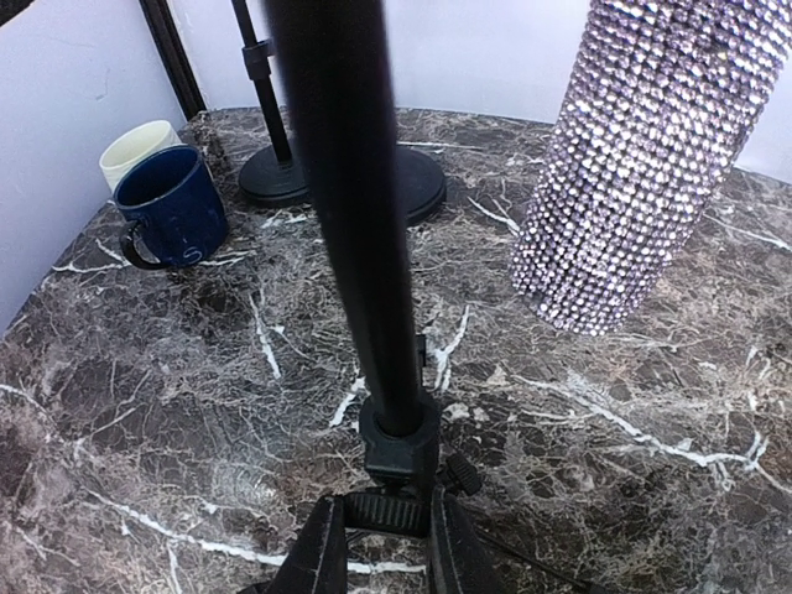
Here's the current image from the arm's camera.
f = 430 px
**Question:** From the blue mug, is the gripper toward the right or left edge of the image?
**Answer:** right

**Question:** The tripod stand located at <361, 129> is the destination. Which way should the blue mug be pushed: left or right?
**Answer:** right

**Question:** Using the blue mug as the baseline, is the tripod stand located at <361, 129> farther from the camera or closer to it?
**Answer:** closer

**Question:** left or right: which way does the glittery microphone go to reach the blue mug?
**Answer:** left

